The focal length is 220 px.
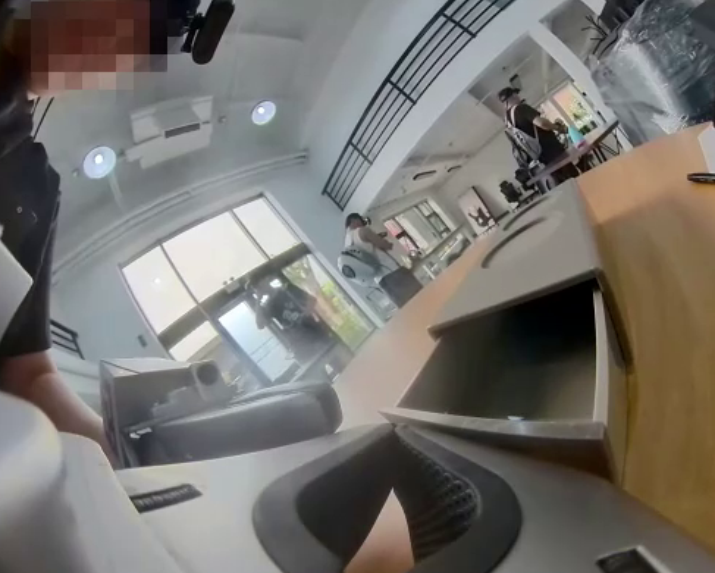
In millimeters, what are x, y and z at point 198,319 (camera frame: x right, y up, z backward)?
(-3452, -639, -4395)

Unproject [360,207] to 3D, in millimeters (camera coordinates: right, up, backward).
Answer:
(48, 2284, -6358)

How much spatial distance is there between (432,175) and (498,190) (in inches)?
134.33

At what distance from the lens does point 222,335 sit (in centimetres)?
449.7

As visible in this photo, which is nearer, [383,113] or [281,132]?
[383,113]

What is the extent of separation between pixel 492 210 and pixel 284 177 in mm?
8388

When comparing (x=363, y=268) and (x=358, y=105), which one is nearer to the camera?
(x=363, y=268)

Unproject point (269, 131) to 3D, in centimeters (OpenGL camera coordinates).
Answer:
(-274.1, 459.5, -592.4)

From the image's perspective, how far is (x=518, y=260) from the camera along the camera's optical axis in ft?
0.487

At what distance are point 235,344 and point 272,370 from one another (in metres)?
0.981

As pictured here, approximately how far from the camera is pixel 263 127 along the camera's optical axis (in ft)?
18.664

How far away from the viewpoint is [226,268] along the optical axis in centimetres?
517.7

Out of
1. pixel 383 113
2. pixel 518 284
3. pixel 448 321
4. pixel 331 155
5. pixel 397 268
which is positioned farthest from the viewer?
pixel 331 155

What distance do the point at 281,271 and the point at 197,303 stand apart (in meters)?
2.137

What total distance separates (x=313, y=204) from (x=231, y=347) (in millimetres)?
4535

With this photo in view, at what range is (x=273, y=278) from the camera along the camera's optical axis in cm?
561.5

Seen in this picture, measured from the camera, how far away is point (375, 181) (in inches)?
218.96

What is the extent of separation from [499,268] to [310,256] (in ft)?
20.992

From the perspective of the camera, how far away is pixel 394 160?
16.165 feet

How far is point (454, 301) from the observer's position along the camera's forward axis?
187 mm

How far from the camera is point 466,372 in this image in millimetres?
178

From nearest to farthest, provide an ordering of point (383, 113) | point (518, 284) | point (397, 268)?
point (518, 284) < point (397, 268) < point (383, 113)
